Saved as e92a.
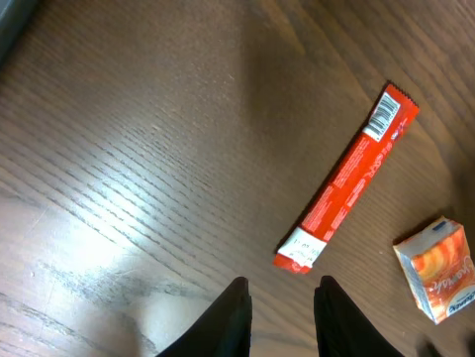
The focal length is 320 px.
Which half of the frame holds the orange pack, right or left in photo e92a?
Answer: right
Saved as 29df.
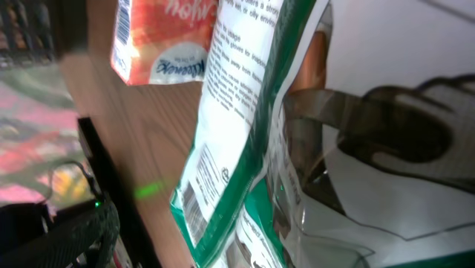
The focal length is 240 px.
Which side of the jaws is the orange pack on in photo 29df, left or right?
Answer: left
